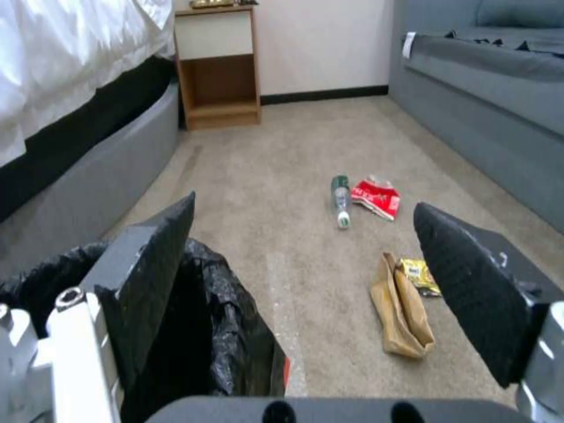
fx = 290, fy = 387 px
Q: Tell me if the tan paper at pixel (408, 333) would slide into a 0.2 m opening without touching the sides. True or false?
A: true
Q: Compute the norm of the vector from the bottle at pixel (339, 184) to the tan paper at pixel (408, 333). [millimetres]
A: ~442 mm
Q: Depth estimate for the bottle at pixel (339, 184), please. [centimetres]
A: The depth is 88.3 cm.
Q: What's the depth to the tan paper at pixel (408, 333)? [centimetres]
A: 50.5 cm from the camera.
